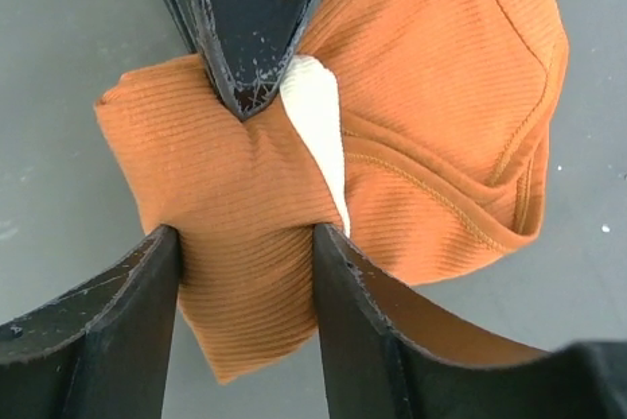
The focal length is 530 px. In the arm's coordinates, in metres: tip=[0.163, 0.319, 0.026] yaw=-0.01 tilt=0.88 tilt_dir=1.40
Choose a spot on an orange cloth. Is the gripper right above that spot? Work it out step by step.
Orange cloth: pixel (439, 34)
Spot straight below the gripper: (245, 235)
Gap right in the picture ≈ 0.058 m
Gap up in the picture ≈ 0.060 m
Picture right, in the arm's axes = (cos(yaw), sin(yaw)) = (cos(-0.01), sin(-0.01)) = (1.000, -0.010)
Picture up, in the arm's axes = (-sin(yaw), cos(yaw)) = (0.010, 1.000)
Move = gap right × picture right + gap up × picture up = 0.058 × (1.000, -0.010) + 0.060 × (0.010, 1.000) = (0.059, 0.059) m
Goal = tip + move = (0.163, 0.319) + (0.059, 0.059) = (0.222, 0.378) m
Distance to move = √(0.059² + 0.059²) = 0.083 m
Lined up (within 0.02 m)? 0.083 ≥ 0.02, so no
